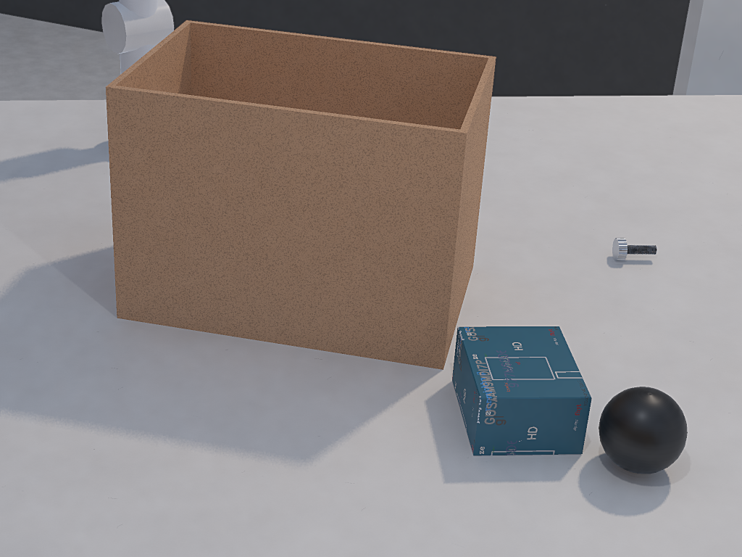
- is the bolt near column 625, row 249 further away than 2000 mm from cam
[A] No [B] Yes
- A
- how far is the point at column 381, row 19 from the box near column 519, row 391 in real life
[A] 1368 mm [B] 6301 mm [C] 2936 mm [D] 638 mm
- C
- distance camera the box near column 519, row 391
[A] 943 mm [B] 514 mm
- A
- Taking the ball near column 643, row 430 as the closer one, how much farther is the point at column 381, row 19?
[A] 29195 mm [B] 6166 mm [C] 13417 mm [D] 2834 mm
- D
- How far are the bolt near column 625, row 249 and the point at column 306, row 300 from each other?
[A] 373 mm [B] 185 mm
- A
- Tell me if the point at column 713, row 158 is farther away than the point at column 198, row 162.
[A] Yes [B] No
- A
